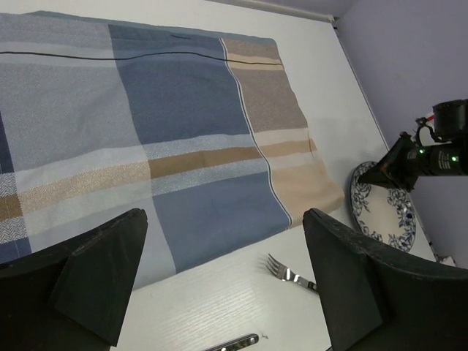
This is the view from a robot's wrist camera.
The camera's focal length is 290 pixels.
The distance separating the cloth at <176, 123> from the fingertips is 32.7 centimeters.
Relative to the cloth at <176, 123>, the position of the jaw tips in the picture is lower.
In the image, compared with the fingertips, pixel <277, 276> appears lower.
